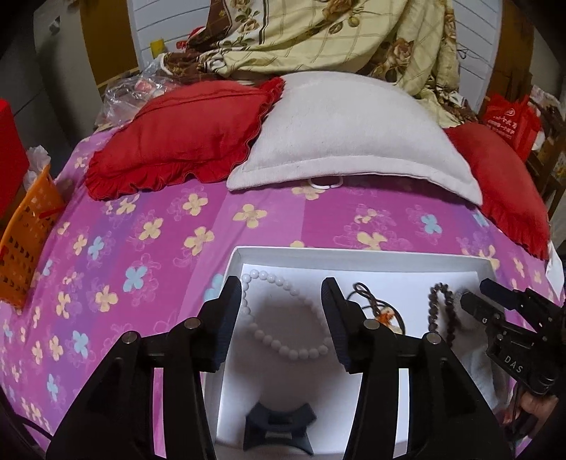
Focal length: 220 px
Can you tell me whether the spot at pixel (206, 257) or the spot at pixel (447, 199) is closer to the camera? Answer: spot at pixel (206, 257)
Estimate the distance that separates the spot at pixel (378, 341) and the spot at pixel (447, 199). (Unit: cm) Leave out the unit. Answer: 36.3
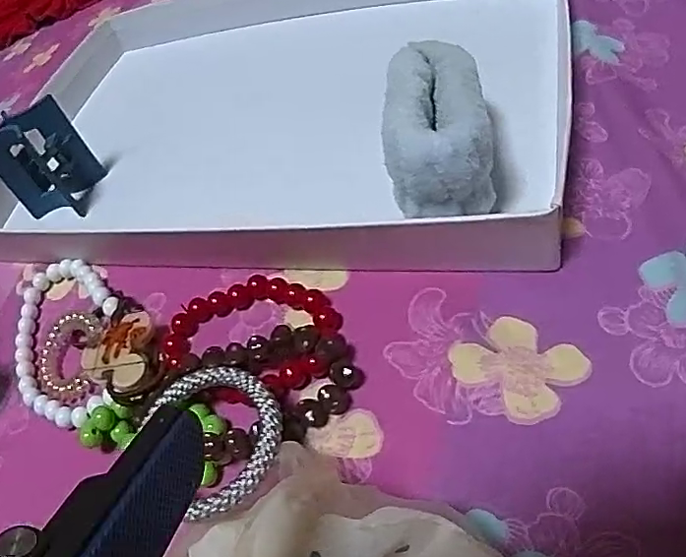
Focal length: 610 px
Can you tell me whether the spot at pixel (73, 191) or the spot at pixel (46, 62) is closer to the camera? Answer: spot at pixel (73, 191)
Estimate the distance that separates the spot at pixel (456, 447) and the spot at pixel (670, 533). (Unit: cm) Leave out the unit. Answer: 7.3
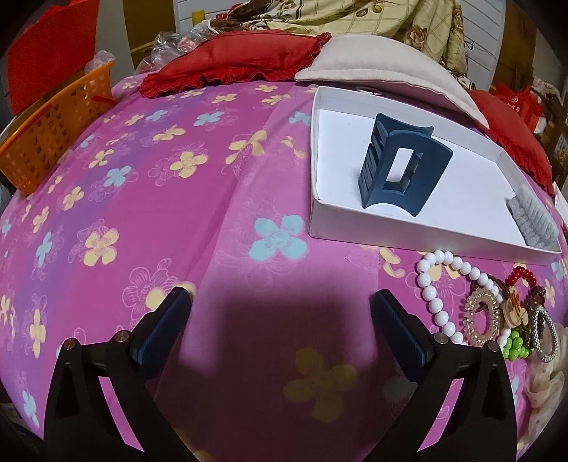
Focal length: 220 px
Can you tell me whether the spot at pixel (403, 324) or the spot at pixel (249, 218) is closer to the camera? Answer: spot at pixel (403, 324)
Estimate the distance that separates the spot at pixel (428, 100) and the spot at pixel (403, 324). (Unit: cm) Leave out the unit. Answer: 46.5
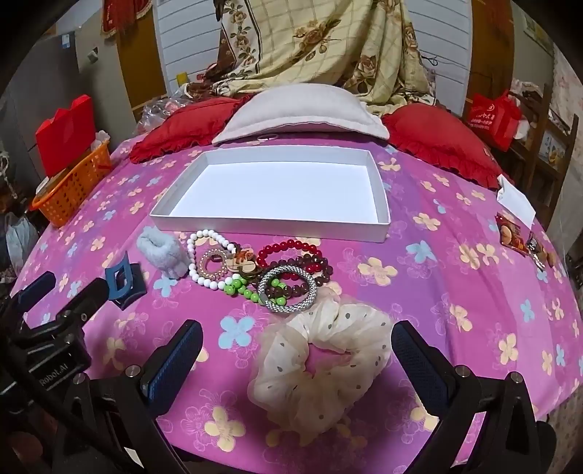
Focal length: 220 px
Can you tell me whether the spot at pixel (245, 362) or the spot at pixel (423, 148) is closer to the camera? Answer: spot at pixel (245, 362)
Estimate the distance that separates the spot at pixel (426, 378) and the spot at pixel (340, 219). (Unit: cm) Leave out the unit. Answer: 25.3
